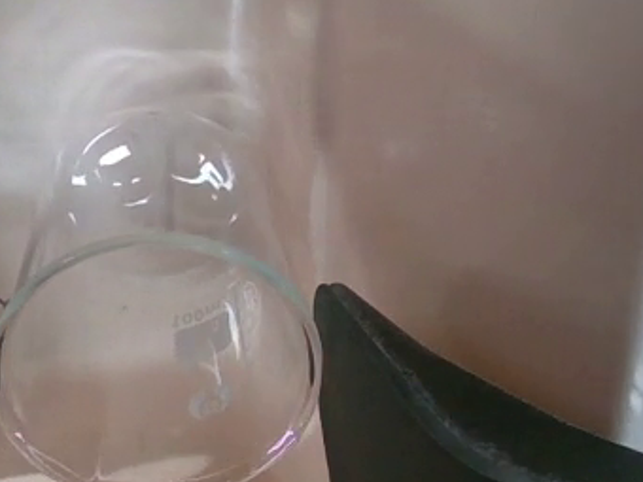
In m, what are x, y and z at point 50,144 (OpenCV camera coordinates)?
(-0.071, -0.025, 0.208)

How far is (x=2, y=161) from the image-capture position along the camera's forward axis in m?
0.207

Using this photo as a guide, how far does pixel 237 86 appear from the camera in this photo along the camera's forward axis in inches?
8.42

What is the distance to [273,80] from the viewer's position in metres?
0.215

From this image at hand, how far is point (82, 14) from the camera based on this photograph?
19.7 centimetres

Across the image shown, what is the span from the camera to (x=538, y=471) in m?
0.072

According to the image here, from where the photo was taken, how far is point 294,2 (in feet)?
0.680

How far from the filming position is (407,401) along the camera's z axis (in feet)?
0.310

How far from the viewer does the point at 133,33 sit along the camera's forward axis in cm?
20.2

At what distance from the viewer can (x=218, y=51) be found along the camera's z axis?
8.25 inches
